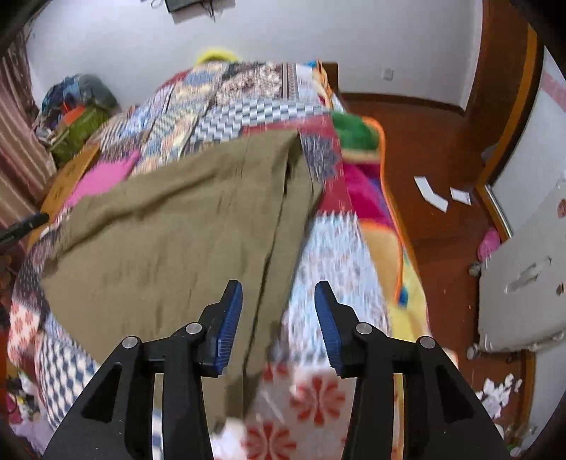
Operator: Tell me how far into the scene the surface at column 275, row 275 sits, measured from the camera. I need it in cm.
Robot: approx. 19.5 cm
Operator: I want to know how far the surface at column 283, row 378 is from the camera. I need it in cm.
Robot: approx. 14.4 cm
Operator: Camera distance of the surface at column 162, row 70, in cm?
Robot: approx. 104.9 cm
Operator: Compute the depth of the surface at column 149, row 246 in camera coordinates. I need it in cm.
Robot: approx. 20.7 cm
Operator: distance the surface at column 149, row 246 and the surface at column 275, row 275
I need it in cm.
Robot: approx. 13.8 cm
Operator: Judging by depth only, is the surface at column 289, row 286 nearer to the viewer than the surface at column 319, row 166? Reply YES or NO.
Robot: YES
